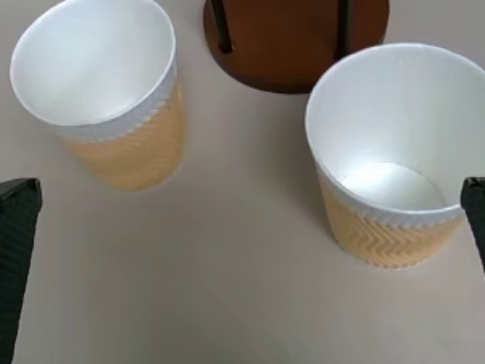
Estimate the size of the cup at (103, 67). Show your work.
True size ≈ 9.0 cm
Edge pixels: (47, 13), (183, 145)
Apparent size = √((183 - 47)² + (145 - 13)²) = 190 px
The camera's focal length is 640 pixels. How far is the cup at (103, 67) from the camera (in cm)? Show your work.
Depth = focal length · true size / apparent size = 640 · 9.0 / 190 = 30.3 cm
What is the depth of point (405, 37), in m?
0.352
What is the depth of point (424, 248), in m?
0.259
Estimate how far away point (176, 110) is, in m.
0.291
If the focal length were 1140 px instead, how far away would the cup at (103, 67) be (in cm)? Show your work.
Depth = focal length · true size / apparent size = 1140 · 9.0 / 190 = 54.0 cm
